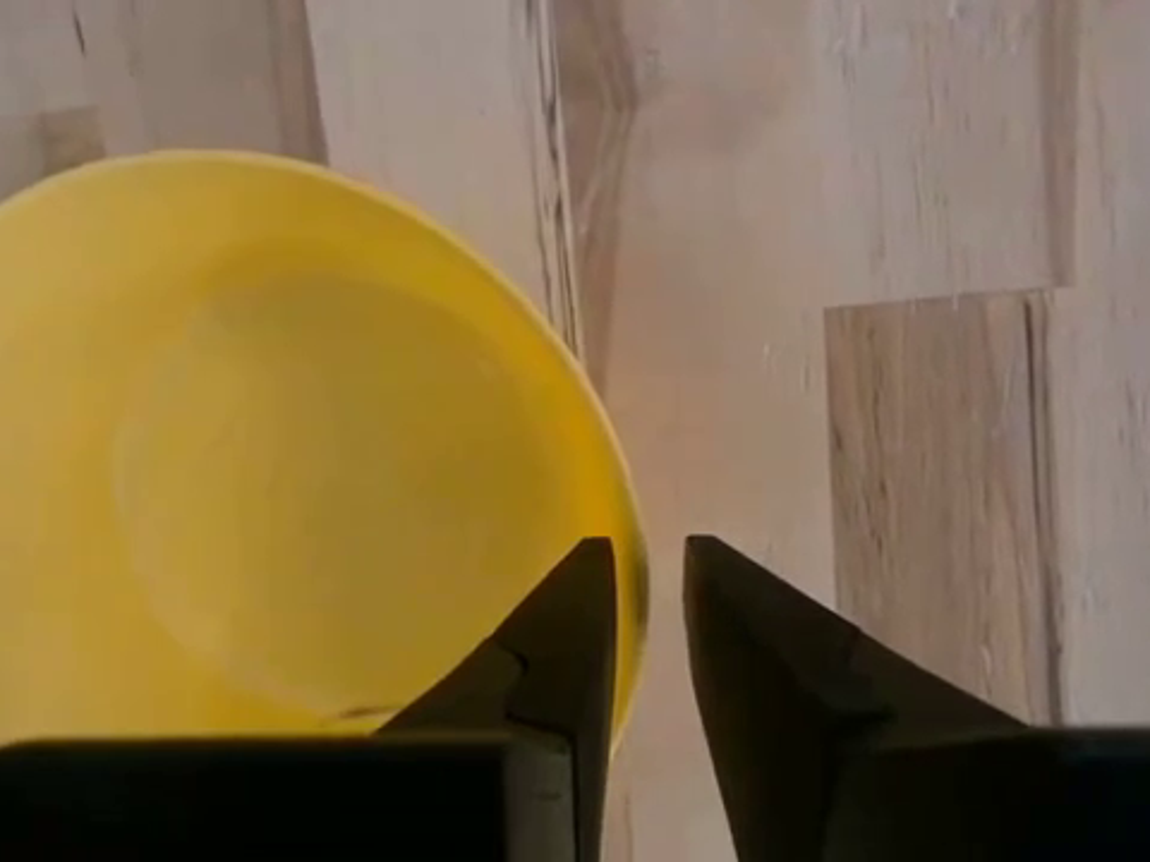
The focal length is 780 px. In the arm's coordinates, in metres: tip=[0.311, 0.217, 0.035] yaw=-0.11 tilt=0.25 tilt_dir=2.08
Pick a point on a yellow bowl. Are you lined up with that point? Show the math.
Yellow bowl: at (235, 456)
Going straight down, the gripper lands at: (661, 491)
Offset right in the image: about -0.084 m
Offset up in the image: about 0.006 m
Image right, in the arm's axes = (cos(yaw), sin(yaw)) = (cos(-0.11), sin(-0.11)) = (0.994, -0.110)
Image up, in the arm's axes = (-sin(yaw), cos(yaw)) = (0.110, 0.994)
Move = offset right * image right + offset up * image up = -0.084 * (0.994, -0.110) + 0.006 * (0.110, 0.994) = (-0.083, 0.015) m
Goal = tip + move = (0.311, 0.217) + (-0.083, 0.015) = (0.228, 0.232) m
Distance to move = sqrt((-0.083)^2 + 0.015^2) = 0.084 m
Lined up (within 0.02 m)? 0.084 >= 0.02, so no
